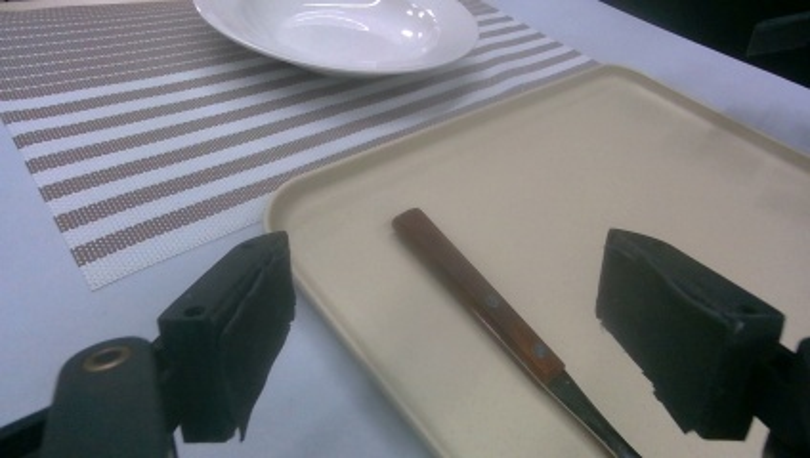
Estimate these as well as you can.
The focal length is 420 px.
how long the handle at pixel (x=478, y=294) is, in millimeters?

Approximately 101 millimeters.

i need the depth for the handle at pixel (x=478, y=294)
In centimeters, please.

It's about 18.5 centimeters away.

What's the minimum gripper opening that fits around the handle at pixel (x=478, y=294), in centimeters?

Approximately 1.5 centimeters.

